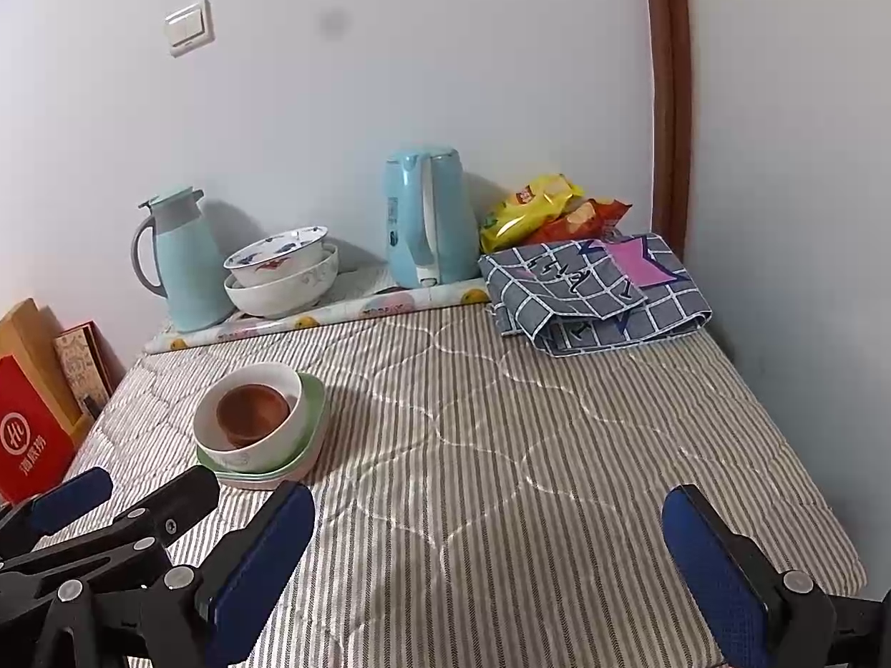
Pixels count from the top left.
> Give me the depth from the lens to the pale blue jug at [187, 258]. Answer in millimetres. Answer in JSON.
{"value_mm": 572}
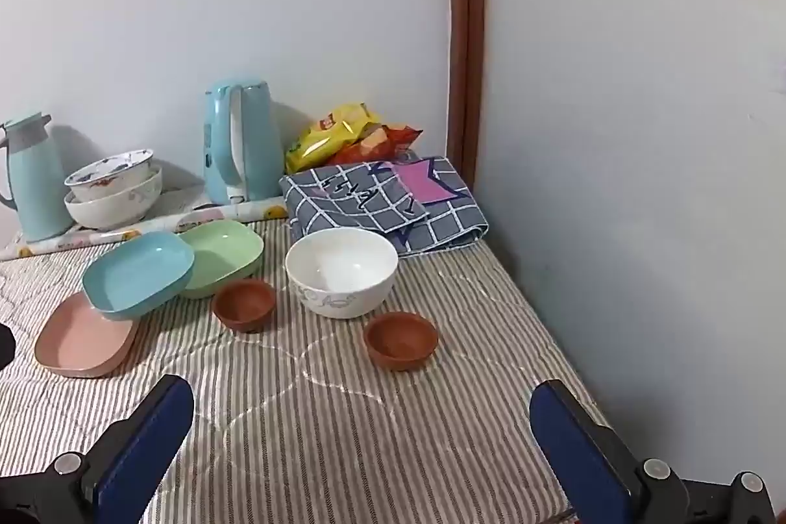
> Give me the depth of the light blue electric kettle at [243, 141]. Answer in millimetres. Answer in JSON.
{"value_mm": 580}
